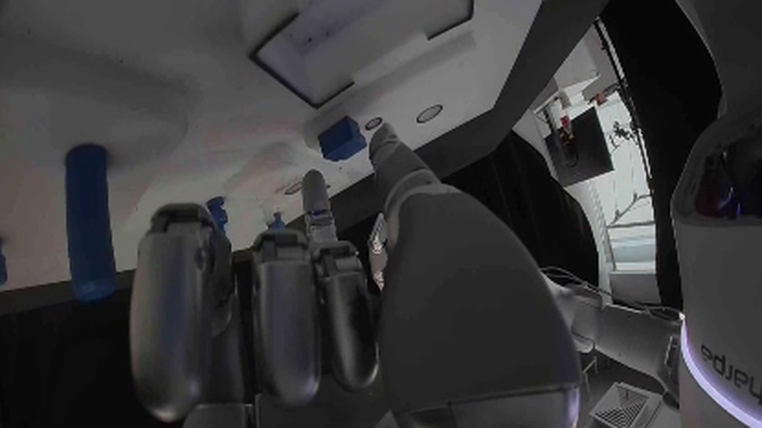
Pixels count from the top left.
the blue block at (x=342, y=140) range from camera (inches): 5.6
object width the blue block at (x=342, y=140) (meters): 0.025
